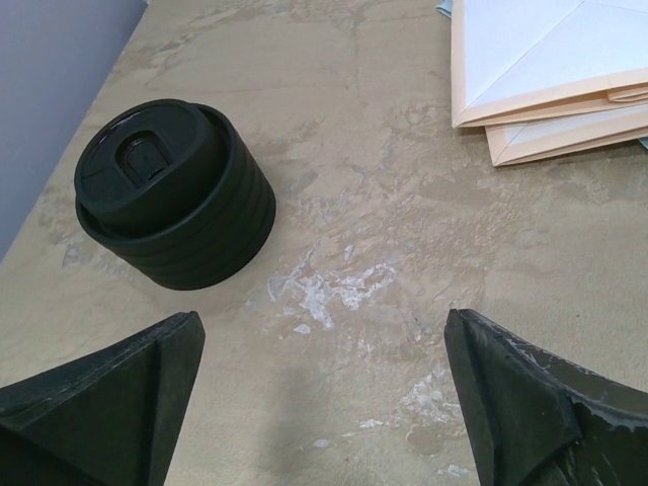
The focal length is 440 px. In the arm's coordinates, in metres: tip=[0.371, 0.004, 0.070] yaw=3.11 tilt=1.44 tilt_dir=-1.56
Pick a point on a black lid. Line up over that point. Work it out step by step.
Black lid: pixel (154, 157)
Where the gripper would land: (359, 373)
Offset right in the picture ≈ -0.086 m
Offset up in the picture ≈ 0.089 m
Picture right, in the arm's axes = (cos(yaw), sin(yaw)) = (cos(3.11), sin(3.11)) = (-1.000, 0.032)
Picture up, in the arm's axes = (-sin(yaw), cos(yaw)) = (-0.032, -1.000)
Move = offset right × picture right + offset up × picture up = -0.086 × (-1.000, 0.032) + 0.089 × (-0.032, -1.000) = (0.083, -0.092) m
New position = tip + move = (0.371, 0.004) + (0.083, -0.092) = (0.454, -0.088) m
Distance to move = √(0.083² + (-0.092)²) = 0.124 m
Already lined up (within 0.02 m)? 0.124 ≥ 0.02, so no
